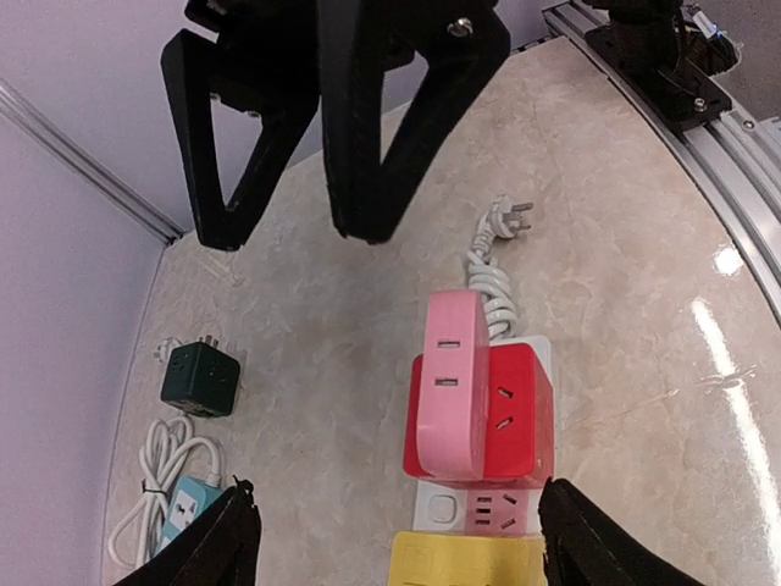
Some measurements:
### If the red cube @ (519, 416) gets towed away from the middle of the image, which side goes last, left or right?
left

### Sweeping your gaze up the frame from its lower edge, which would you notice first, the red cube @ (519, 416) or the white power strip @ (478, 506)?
the white power strip

